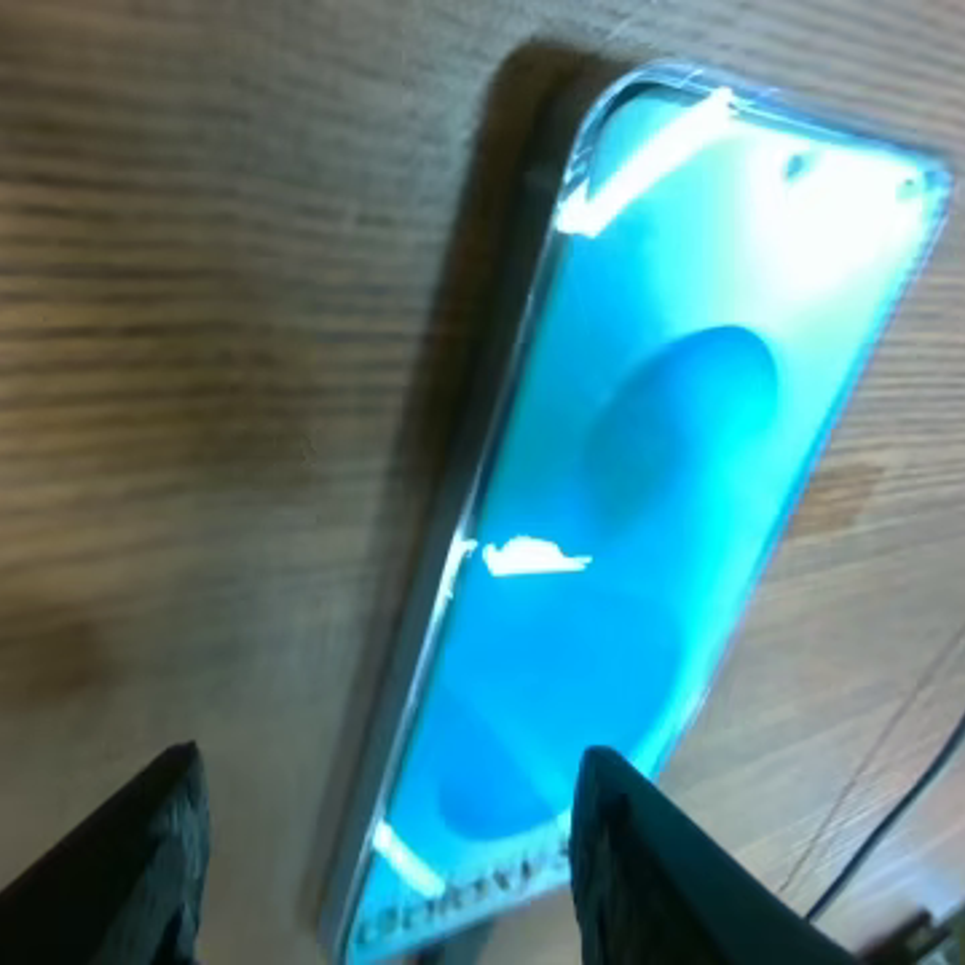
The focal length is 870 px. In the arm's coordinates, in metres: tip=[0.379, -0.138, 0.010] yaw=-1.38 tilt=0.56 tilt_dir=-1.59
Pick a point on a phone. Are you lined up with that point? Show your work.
Phone: at (738, 218)
Where the gripper would land: (296, 653)
Offset right in the image ≈ 0.058 m
Offset up in the image ≈ 0.050 m
Image right, in the arm's axes = (cos(yaw), sin(yaw)) = (cos(-1.38), sin(-1.38)) = (0.190, -0.982)
Image up, in the arm's axes = (-sin(yaw), cos(yaw)) = (0.982, 0.190)
Move = offset right × image right + offset up × image up = 0.058 × (0.190, -0.982) + 0.050 × (0.982, 0.190) = (0.060, -0.047) m
Goal = tip + move = (0.379, -0.138) + (0.060, -0.047) = (0.439, -0.185) m
Distance to move = √(0.060² + (-0.047)²) = 0.076 m
Lined up (within 0.02 m)? 0.076 ≥ 0.02, so no
